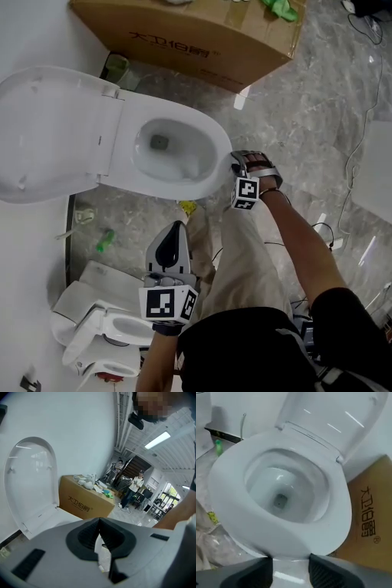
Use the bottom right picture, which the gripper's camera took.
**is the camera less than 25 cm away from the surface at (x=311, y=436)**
no

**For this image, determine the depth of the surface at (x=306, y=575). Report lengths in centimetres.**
45.3 cm

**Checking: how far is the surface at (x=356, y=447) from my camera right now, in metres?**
0.380 m

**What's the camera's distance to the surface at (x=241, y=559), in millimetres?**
392 mm

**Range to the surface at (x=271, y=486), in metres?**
0.497 m

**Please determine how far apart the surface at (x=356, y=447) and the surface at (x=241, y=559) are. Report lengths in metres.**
0.870 m

